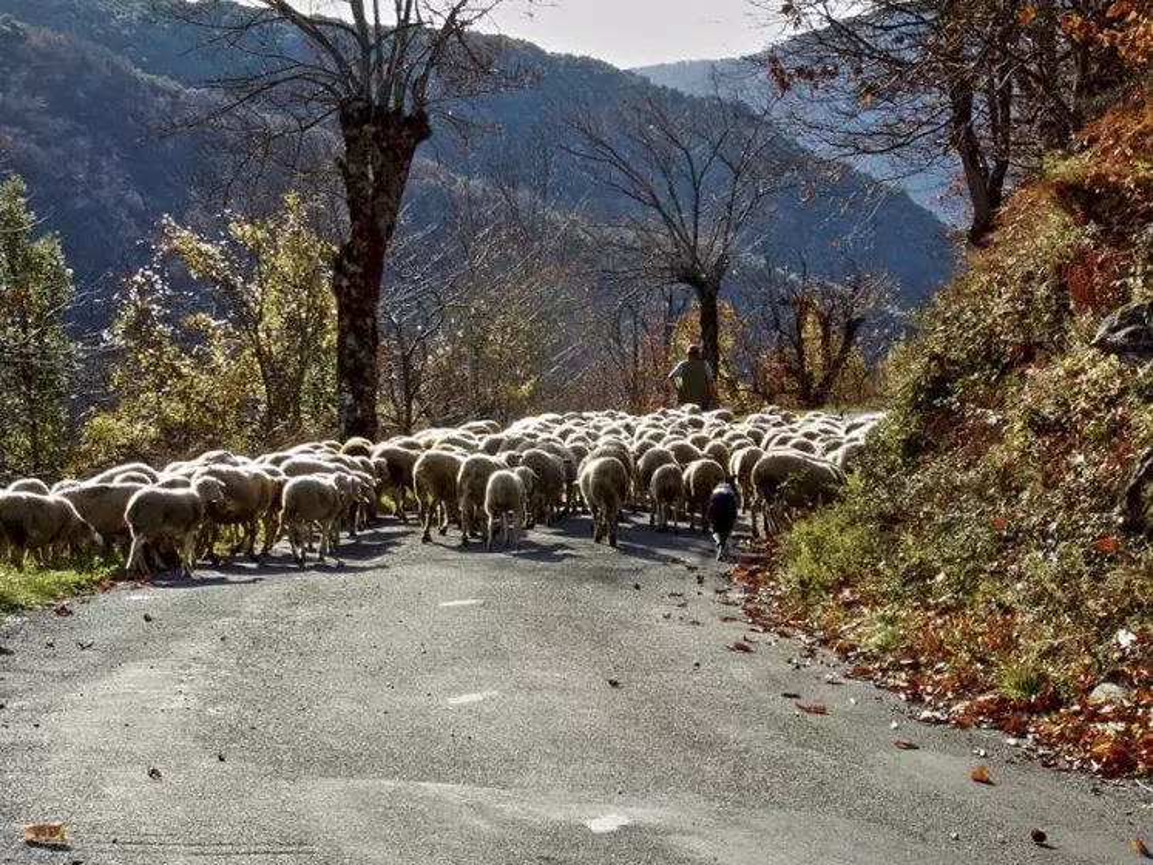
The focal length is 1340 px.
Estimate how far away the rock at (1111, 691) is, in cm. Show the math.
Opposite edges: (1088, 695), (1129, 691)
True size ≈ 24.6 cm
Size in the image = √((1129 − 1088)² + (695 − 691)²) = 41 px
Distance = focal length × true size ÷ size in the image = 1340 × 24.6 ÷ 41 = 804.0 cm
